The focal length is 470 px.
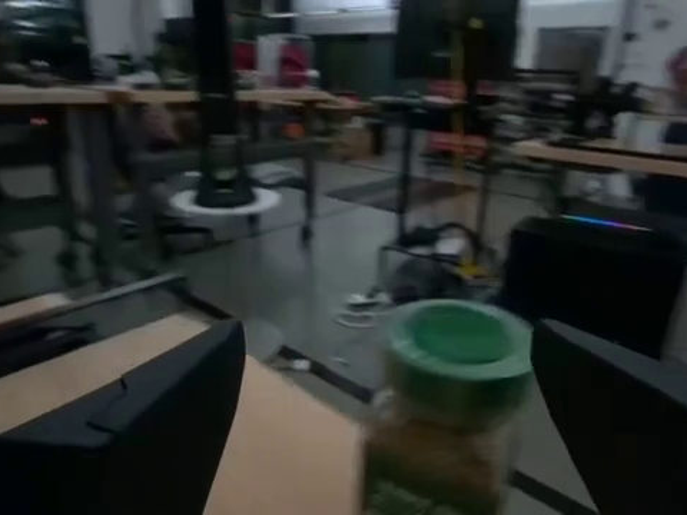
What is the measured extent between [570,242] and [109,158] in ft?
6.936

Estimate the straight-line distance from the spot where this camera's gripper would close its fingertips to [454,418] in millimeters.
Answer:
28

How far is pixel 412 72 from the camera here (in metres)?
2.442

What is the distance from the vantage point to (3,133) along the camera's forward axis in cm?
230.3

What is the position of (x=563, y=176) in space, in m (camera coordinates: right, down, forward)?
(1.021, -0.376, 2.168)

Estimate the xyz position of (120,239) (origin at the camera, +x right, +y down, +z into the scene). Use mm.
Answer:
(-1167, -93, 2434)

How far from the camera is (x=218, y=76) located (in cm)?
153.4

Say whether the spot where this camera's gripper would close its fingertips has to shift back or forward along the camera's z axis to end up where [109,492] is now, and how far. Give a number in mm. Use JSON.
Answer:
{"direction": "back", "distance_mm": 52}

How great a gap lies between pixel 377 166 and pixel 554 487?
449.0cm

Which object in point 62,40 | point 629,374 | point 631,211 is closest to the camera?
point 629,374

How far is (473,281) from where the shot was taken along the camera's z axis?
8.317ft

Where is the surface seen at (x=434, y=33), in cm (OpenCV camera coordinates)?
(43.6, -107.7, 224.4)

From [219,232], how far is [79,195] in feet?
3.160

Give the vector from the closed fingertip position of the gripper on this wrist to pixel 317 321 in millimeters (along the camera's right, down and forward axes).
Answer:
(-135, 279, 2078)

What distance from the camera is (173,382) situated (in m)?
0.073

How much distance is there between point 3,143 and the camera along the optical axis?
231.2 cm

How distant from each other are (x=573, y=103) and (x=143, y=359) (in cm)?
235.0

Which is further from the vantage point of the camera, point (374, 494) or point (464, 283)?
point (464, 283)

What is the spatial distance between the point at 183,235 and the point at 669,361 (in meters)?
2.690

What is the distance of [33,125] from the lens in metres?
2.375

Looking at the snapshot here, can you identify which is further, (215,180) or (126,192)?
(126,192)

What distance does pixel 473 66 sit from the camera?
7.089 ft

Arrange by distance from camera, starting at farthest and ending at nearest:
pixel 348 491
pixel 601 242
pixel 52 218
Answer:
1. pixel 52 218
2. pixel 601 242
3. pixel 348 491

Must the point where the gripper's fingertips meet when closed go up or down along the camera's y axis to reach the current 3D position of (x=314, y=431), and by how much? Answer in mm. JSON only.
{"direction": "down", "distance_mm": 69}

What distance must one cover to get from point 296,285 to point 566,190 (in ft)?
4.728

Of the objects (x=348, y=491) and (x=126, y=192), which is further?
(x=126, y=192)

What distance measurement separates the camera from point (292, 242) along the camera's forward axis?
318.9cm
